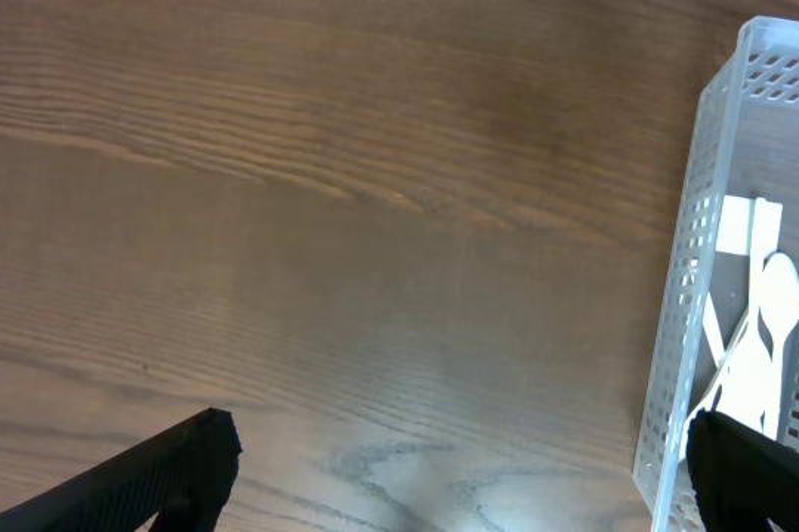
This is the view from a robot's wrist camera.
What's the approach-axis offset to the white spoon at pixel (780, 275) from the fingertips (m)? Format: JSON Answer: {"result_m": 0.258}
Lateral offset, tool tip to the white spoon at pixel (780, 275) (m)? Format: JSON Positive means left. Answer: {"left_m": -0.252}
